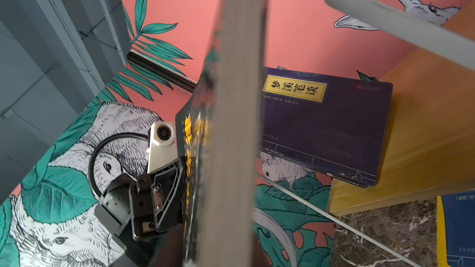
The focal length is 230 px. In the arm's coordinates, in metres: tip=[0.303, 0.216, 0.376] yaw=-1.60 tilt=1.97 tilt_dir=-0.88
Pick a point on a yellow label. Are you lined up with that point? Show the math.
Yellow label: pixel (295, 88)
Going straight down, the gripper lands: below the picture
Gap right in the picture ≈ 0.217 m
Gap up in the picture ≈ 0.206 m
Picture right, in the arm's axes = (cos(yaw), sin(yaw)) = (cos(-1.60), sin(-1.60)) = (-0.029, -1.000)
Picture up, in the arm's axes = (-sin(yaw), cos(yaw)) = (1.000, -0.029)
Move = gap right × picture right + gap up × picture up = 0.217 × (-0.029, -1.000) + 0.206 × (1.000, -0.029) = (0.200, -0.223) m
Target = tip + move = (0.303, 0.216) + (0.200, -0.223) = (0.503, -0.007) m
Distance to move = √(0.200² + (-0.223)²) = 0.300 m
Lined up (within 0.02 m)? 0.300 ≥ 0.02, so no
